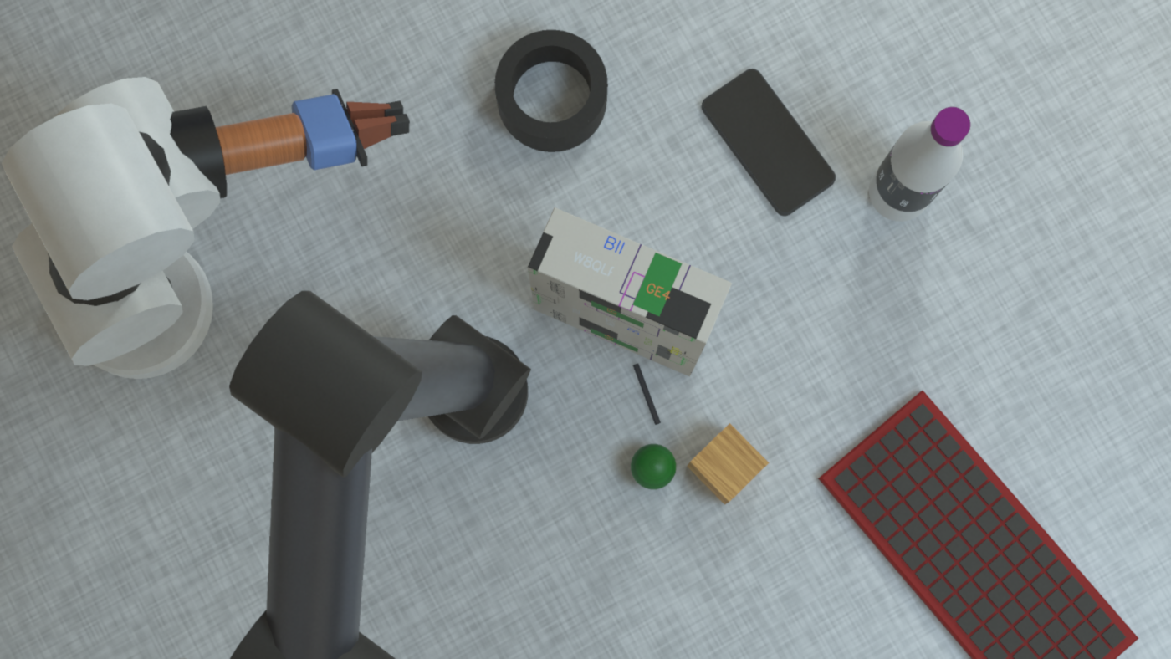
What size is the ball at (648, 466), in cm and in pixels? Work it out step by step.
Actual span: about 4.2 cm
Endpoints: (631, 466), (676, 466)
Apparent span = 676 - 631 = 45 px
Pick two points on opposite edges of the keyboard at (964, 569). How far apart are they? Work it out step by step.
Actual span: about 13.1 cm
Endpoints: (925, 604), (1030, 513)
Apparent span = sqrt((1030 - 925)^2 + (604 - 513)^2) = 139 px
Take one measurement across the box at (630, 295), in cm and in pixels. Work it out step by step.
Actual span: about 16.1 cm
Endpoints: (534, 254), (711, 330)
Apparent span = sqrt((711 - 534)^2 + (330 - 254)^2) = 193 px
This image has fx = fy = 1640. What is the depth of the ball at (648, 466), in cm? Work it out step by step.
Distance from the camera = focal length * actual span / apparent span = 1640 * 4.2 / 45 = 153.1 cm
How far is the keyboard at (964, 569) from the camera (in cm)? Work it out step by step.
Distance from the camera = focal length * actual span / apparent span = 1640 * 13.1 / 139 = 154.6 cm
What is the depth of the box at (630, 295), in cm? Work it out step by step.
Distance from the camera = focal length * actual span / apparent span = 1640 * 16.1 / 193 = 136.8 cm
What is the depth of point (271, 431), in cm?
155.6
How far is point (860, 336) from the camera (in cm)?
157.2
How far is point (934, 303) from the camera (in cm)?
157.7
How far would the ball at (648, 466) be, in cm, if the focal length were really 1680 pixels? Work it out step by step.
Distance from the camera = focal length * actual span / apparent span = 1680 * 4.2 / 45 = 156.8 cm
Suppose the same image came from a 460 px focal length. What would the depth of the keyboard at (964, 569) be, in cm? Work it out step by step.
Distance from the camera = focal length * actual span / apparent span = 460 * 13.1 / 139 = 43.4 cm
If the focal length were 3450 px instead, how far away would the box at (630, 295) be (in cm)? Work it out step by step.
Distance from the camera = focal length * actual span / apparent span = 3450 * 16.1 / 193 = 287.8 cm
